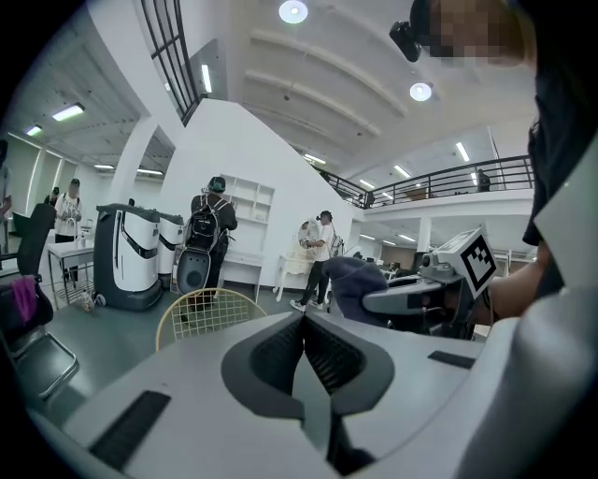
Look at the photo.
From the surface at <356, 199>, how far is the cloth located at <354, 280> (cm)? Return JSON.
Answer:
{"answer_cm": 568.0}
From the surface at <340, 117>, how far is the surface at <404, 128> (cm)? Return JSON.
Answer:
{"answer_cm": 244.0}
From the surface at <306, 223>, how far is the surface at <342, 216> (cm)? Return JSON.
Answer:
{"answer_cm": 92.2}
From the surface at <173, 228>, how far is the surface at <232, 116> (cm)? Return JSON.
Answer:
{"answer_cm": 246.0}
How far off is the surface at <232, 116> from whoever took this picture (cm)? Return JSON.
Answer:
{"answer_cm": 214.0}
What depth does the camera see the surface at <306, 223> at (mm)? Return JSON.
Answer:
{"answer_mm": 2751}
